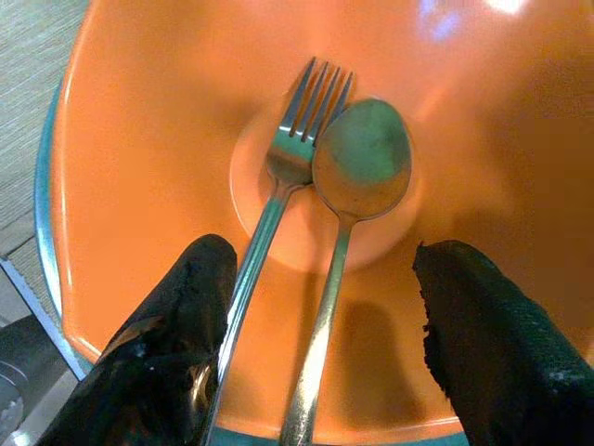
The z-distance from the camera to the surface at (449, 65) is 14.9 centimeters.
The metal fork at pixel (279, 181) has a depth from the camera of 15.8 centimeters.
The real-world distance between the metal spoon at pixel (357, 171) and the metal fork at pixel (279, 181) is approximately 3.3 centimeters.
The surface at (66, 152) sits 12.3 centimeters from the camera.
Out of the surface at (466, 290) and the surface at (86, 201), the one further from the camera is the surface at (86, 201).
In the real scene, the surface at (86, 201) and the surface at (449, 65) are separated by 14.4 centimeters, point to point.
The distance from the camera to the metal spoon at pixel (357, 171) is 15.3 centimeters.
